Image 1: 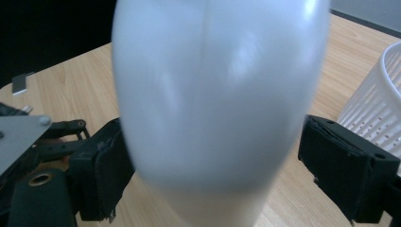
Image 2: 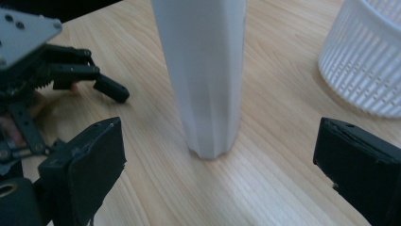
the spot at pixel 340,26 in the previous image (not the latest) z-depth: 381 mm
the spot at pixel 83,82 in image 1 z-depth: 340 mm
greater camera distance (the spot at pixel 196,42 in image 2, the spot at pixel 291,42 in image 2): The spot at pixel 291,42 in image 2
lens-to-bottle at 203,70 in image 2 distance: 127 mm
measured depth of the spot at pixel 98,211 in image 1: 66 mm
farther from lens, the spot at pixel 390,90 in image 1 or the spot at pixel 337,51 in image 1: The spot at pixel 337,51 in image 1
